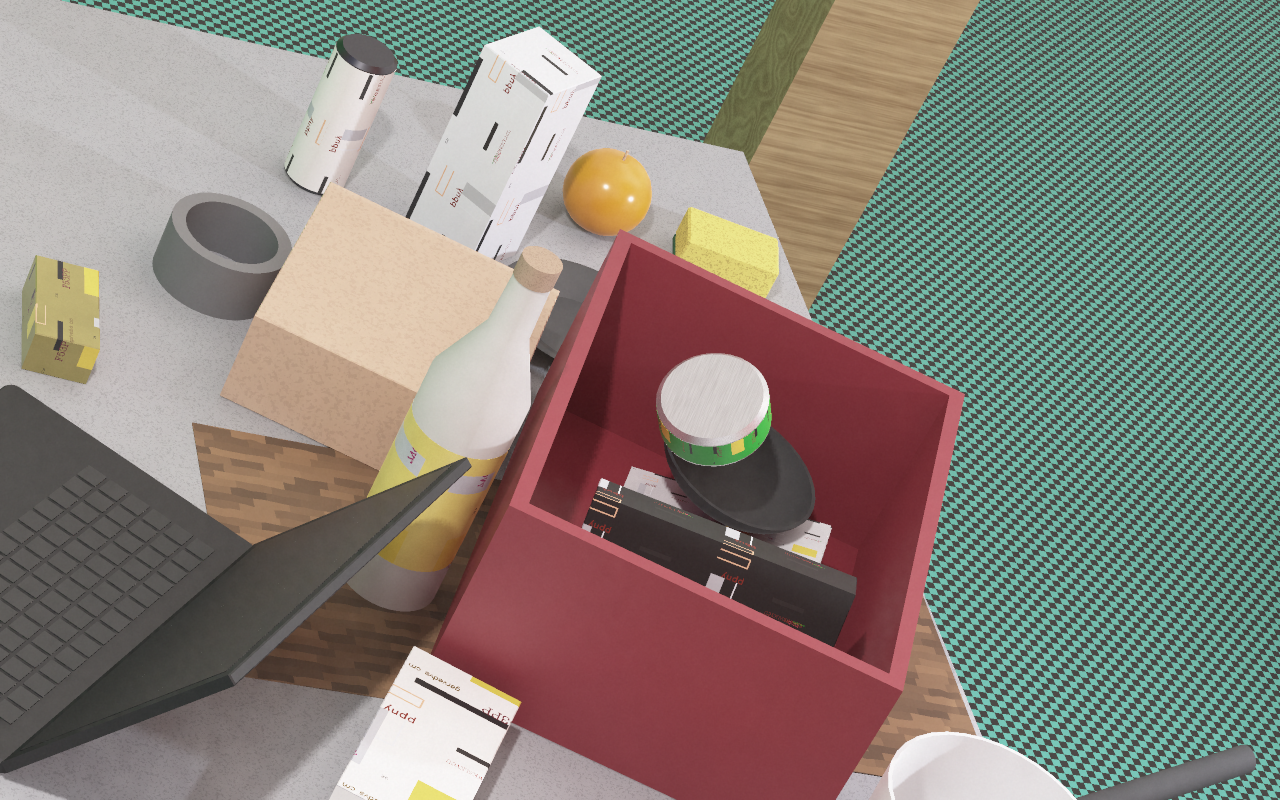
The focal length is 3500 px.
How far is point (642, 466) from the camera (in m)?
2.793
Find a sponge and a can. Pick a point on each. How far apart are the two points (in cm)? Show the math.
Sponge: pixel (728, 250), depth ~ 303.6 cm
Can: pixel (340, 113), depth ~ 285.9 cm
Offset in the image plane ~ 33.8 cm
Depth offset = 303.6 - 285.9 = 17.7 cm
Distance = sqrt(offset in the image plane**2 + depth offset**2) = sqrt(33.8**2 + 17.7**2) = 38.2 cm
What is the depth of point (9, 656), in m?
2.313
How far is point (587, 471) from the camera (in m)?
2.757
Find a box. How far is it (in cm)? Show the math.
Position in the image: (60, 320)
Opposite edges: (22, 318), (99, 320)
Size in the image = sqrt((99 - 22)**2 + (320 - 318)**2) = 77 px
True size ~ 5.6 cm
Distance = focal length * true size / size in the image = 3500 * 5.6 / 77 = 254.5 cm
